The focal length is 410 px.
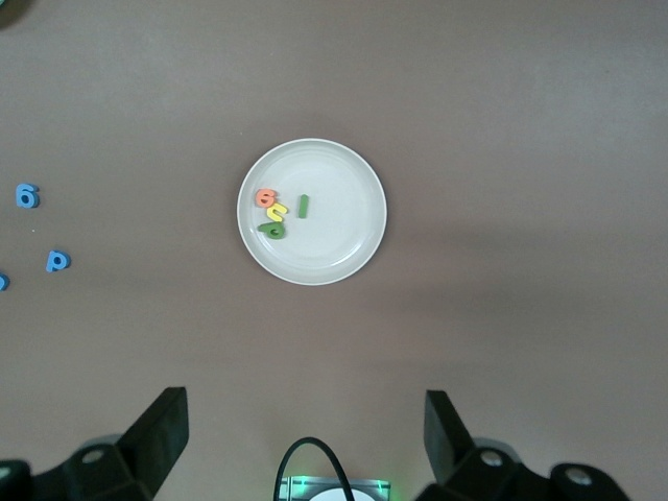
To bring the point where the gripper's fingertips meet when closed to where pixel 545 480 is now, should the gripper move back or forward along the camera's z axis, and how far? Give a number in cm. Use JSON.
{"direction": "back", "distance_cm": 6.1}

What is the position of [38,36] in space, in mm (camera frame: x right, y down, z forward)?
(-370, -268, 497)

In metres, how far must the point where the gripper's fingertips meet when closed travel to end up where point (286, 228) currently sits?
0.415

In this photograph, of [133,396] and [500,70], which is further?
[133,396]

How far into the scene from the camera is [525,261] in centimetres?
58.3

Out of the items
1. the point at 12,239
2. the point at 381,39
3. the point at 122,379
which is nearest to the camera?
the point at 381,39

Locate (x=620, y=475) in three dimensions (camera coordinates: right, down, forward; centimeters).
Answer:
(48.5, 38.2, 68.5)

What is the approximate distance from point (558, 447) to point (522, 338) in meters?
0.219

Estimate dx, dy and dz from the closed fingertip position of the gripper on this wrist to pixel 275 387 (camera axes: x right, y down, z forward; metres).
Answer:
(-0.087, 0.155, 0.475)

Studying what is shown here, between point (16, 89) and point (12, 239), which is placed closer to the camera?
point (16, 89)

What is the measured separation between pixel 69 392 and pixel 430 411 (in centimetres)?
70.0

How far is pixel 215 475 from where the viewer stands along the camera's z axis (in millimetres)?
686

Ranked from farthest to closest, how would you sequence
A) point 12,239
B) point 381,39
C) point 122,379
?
point 122,379, point 12,239, point 381,39

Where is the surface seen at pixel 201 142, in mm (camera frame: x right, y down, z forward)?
(-179, -146, 535)

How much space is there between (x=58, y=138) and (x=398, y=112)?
0.450 metres

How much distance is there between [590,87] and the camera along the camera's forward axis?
1.704 feet

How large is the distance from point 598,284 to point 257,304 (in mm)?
506

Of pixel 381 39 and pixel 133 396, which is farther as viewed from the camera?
pixel 133 396

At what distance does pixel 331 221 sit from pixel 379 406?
31.2 cm

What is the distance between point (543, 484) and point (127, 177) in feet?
1.905

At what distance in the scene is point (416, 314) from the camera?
23.79 inches

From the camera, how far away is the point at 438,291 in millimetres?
594

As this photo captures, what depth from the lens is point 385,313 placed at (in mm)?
604

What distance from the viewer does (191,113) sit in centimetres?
52.4

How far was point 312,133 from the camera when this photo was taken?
533mm

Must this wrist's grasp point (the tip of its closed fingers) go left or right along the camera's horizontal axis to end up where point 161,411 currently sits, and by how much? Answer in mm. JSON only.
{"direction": "left", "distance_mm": 45}

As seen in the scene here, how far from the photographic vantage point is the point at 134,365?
627mm
